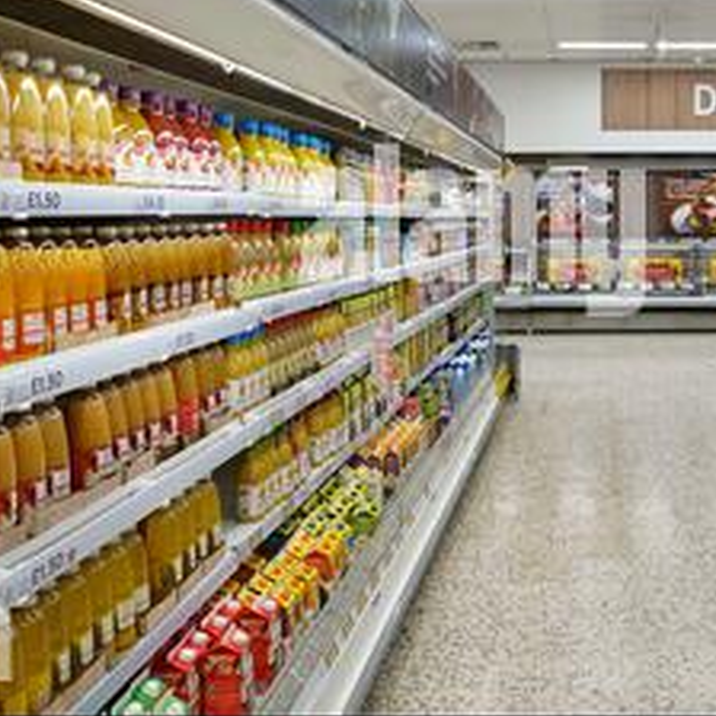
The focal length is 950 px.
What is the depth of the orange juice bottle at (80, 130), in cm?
185.2
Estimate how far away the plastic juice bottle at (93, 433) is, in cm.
181.6
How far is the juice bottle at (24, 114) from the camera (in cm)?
167.1
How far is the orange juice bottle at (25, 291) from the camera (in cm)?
162.9
